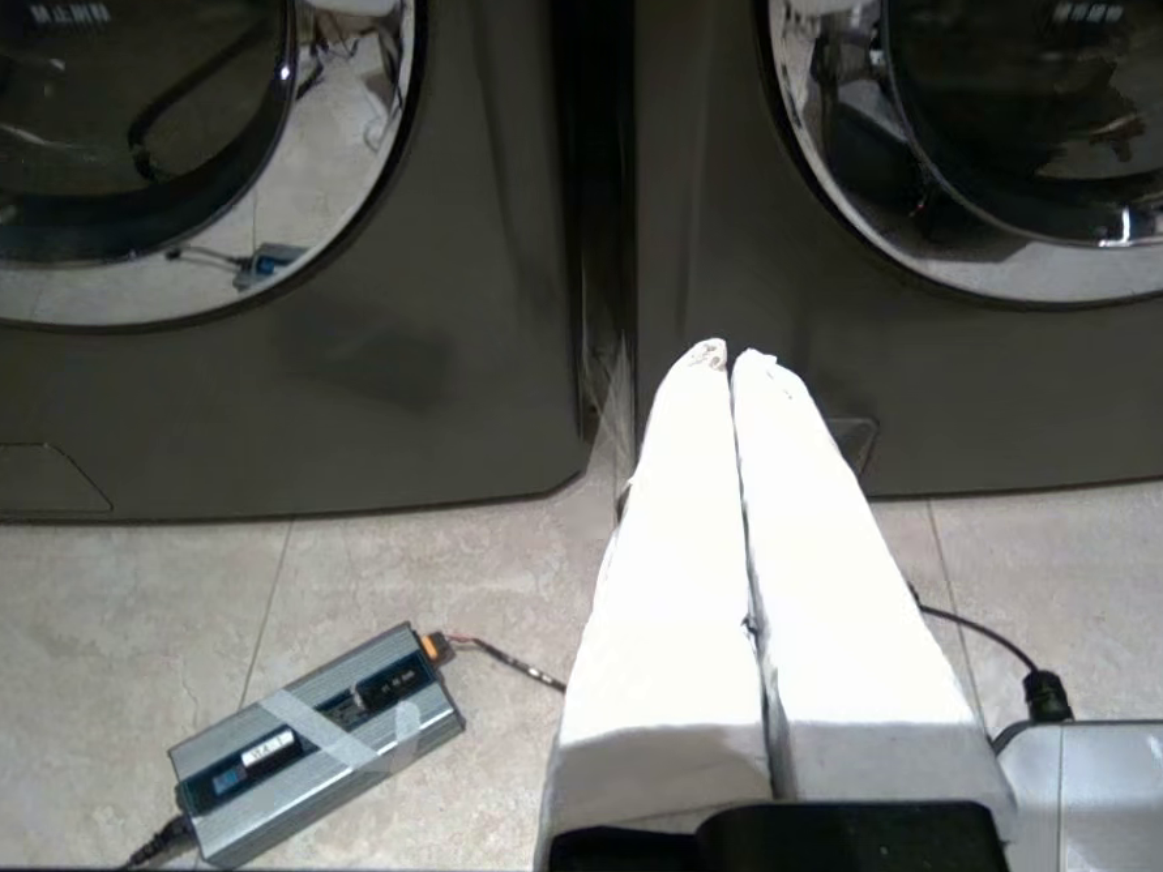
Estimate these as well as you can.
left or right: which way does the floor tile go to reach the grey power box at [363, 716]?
Left
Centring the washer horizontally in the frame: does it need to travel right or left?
Left
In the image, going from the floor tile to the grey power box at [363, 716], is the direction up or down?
Down
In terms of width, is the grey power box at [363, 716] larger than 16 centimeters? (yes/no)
No
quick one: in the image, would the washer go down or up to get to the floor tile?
Down
